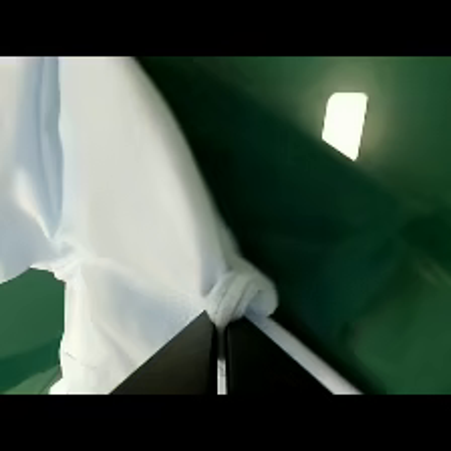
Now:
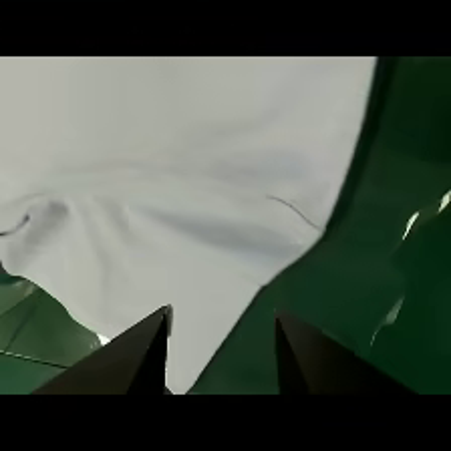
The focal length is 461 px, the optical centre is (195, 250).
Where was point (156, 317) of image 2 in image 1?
on the gripper
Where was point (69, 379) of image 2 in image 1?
on the gripper
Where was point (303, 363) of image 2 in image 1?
on the gripper
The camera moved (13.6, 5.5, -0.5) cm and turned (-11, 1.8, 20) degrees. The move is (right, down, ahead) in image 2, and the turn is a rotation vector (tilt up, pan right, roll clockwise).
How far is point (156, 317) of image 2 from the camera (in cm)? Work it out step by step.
Same point in image 1: it moves with the camera, so can't triangulate
Estimated depth: about 15.5 cm
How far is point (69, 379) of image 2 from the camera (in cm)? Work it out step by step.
Same point in image 1: it moves with the camera, so can't triangulate
Estimated depth: about 11.1 cm
